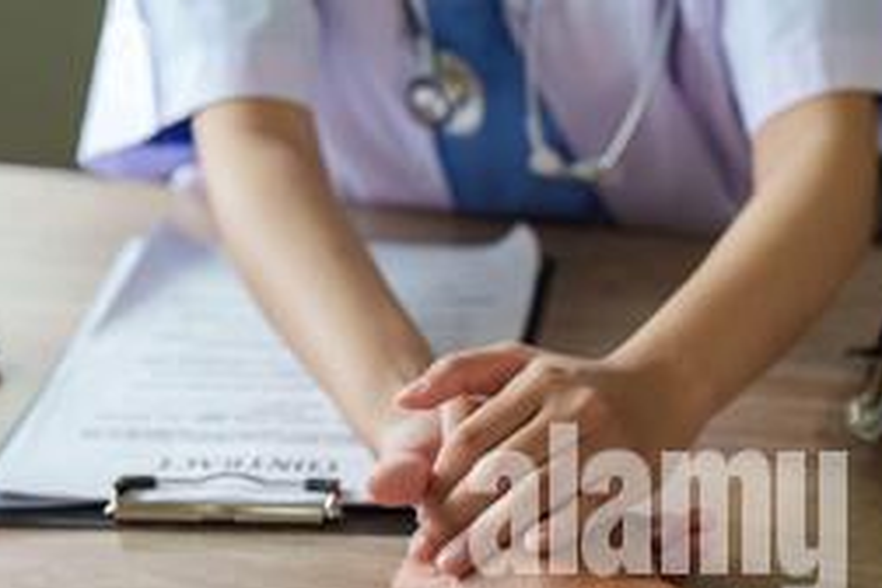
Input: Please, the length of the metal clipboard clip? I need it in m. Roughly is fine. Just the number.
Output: 0.1
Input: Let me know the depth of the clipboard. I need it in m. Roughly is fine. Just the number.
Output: 1.3
